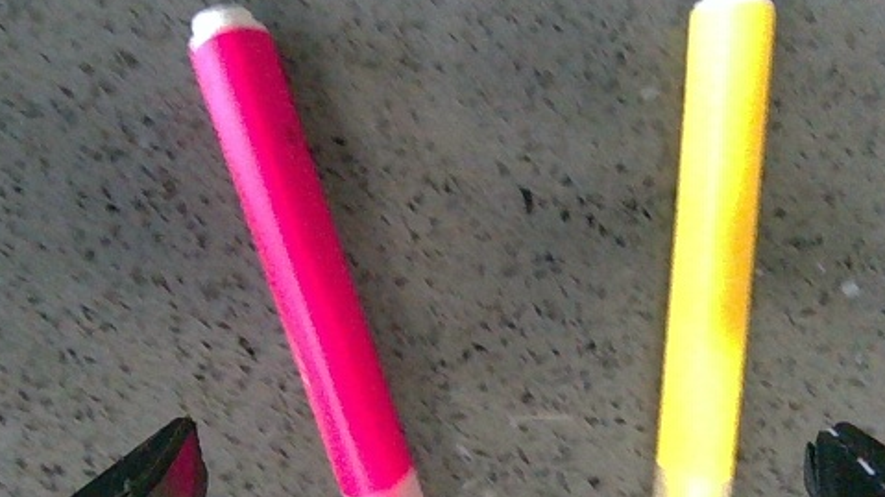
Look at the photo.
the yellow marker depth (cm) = 13.5
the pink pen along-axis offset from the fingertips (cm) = 3.8
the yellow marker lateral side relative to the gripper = right
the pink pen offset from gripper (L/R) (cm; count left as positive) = +3.1
